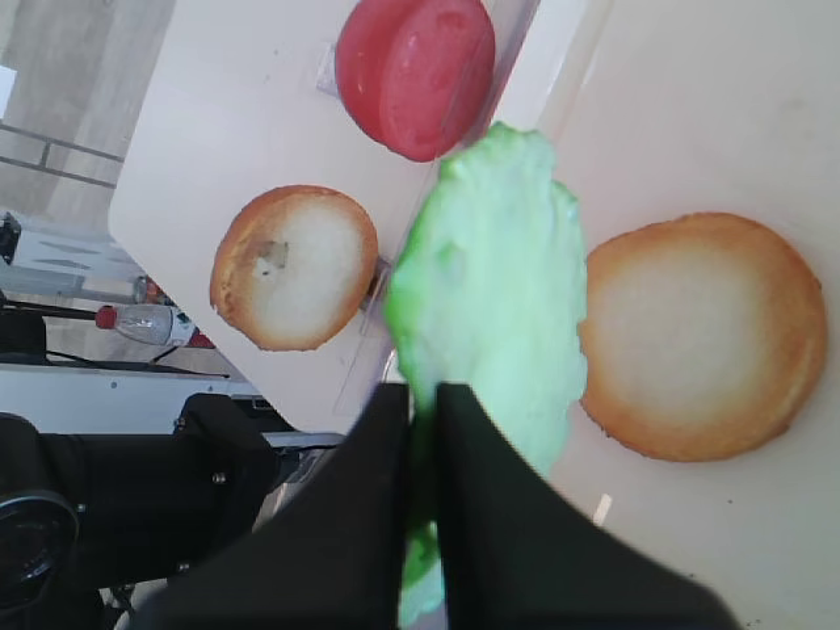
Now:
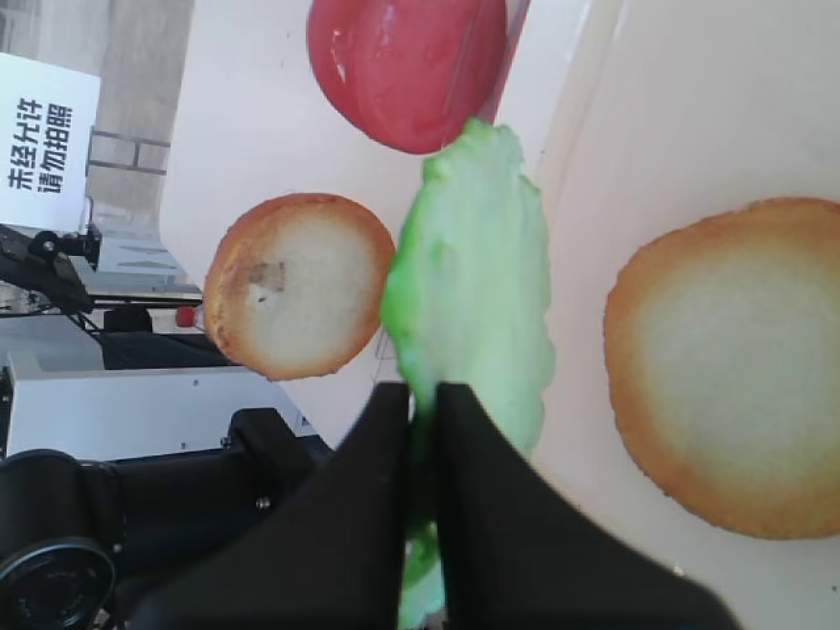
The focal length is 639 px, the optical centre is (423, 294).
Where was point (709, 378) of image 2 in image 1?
[647, 344]
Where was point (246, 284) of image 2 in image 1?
[255, 257]
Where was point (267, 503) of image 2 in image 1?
[223, 478]
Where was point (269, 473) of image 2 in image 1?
[226, 450]
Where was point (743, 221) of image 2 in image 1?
[677, 227]
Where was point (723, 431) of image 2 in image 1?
[656, 383]
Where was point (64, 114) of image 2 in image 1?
out of view
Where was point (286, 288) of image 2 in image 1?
[287, 265]
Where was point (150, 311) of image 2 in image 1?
[45, 319]
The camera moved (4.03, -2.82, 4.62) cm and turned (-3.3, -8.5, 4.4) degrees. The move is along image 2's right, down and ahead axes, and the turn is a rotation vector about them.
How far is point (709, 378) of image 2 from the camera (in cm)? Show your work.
Match in image 1: (647, 344)
Lens distortion: small
Corrected for the turn = (647, 344) rotated by (3.3, 8.5, -4.4) degrees = (761, 287)
Shift in y = 287 − 378 = -91 px
Pixels from centre = 287 − 294 = -7 px
Depth = (focal length × move down − pixels from centre × move ahead) ÷ shift = (639 × (-2.82) − (-7) × 4.62) ÷ (-91) = (-1801.98 − (-32.34)) ÷ (-91) = -1769.64 ÷ (-91) = 19.4 cm
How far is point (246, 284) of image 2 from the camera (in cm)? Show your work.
Match in image 1: (255, 257)
Lens distortion: small
Corrected for the turn = (255, 257) rotated by (3.3, 8.5, -4.4) degrees = (349, 231)
Shift in x = 349 − 246 = 103 px
Pixels from centre = 349 − 423 = -74 px
Depth = (focal length × move right − pixels from centre × move ahead) ÷ shift = (639 × 4.03 − (-74) × 4.62) ÷ 103 = (2575.17 − (-341.88)) ÷ 103 = 2917.05 ÷ 103 = 28.3 cm
